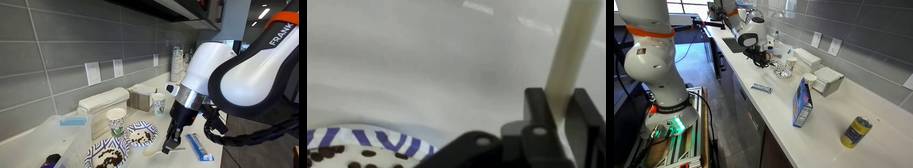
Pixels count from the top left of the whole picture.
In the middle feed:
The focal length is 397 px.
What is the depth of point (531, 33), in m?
0.229
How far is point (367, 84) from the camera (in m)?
0.237
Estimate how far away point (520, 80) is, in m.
0.251
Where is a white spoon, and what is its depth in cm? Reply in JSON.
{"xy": [575, 46], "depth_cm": 15.2}
